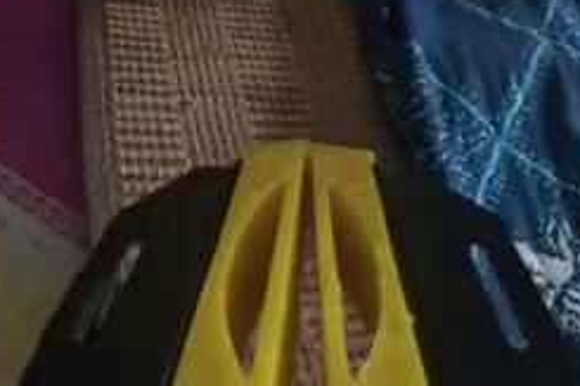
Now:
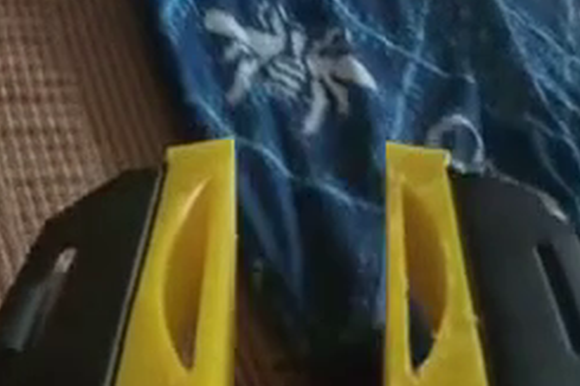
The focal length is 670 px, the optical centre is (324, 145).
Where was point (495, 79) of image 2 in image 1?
out of view
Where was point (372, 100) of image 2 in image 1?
out of view
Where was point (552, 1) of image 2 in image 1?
out of view
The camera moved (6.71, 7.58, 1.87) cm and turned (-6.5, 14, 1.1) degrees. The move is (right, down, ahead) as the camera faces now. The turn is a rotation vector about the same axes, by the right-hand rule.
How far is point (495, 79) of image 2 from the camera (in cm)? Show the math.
Match in image 1: out of view, so can't triangulate
Depth ≈ 40.0 cm
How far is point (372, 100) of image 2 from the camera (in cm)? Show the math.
Match in image 1: out of view, so can't triangulate
Depth ≈ 34.0 cm
